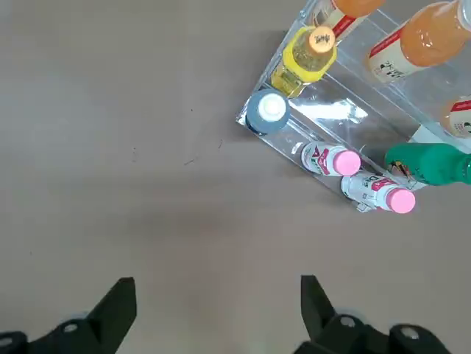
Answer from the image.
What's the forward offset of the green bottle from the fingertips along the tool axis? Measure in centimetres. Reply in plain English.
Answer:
Approx. 26.9 centimeters.
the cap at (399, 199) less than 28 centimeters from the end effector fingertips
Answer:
nope
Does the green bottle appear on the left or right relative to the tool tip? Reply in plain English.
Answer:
Hmm, right.
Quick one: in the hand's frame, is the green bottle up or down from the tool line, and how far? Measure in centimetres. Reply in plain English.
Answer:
Around 4.5 centimeters up, I think.
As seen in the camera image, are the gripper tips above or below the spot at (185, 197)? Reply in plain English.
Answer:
In the camera image, the gripper tips are below the spot at (185, 197).
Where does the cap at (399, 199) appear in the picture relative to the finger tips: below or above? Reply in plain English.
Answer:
In the picture, the cap at (399, 199) is above the finger tips.
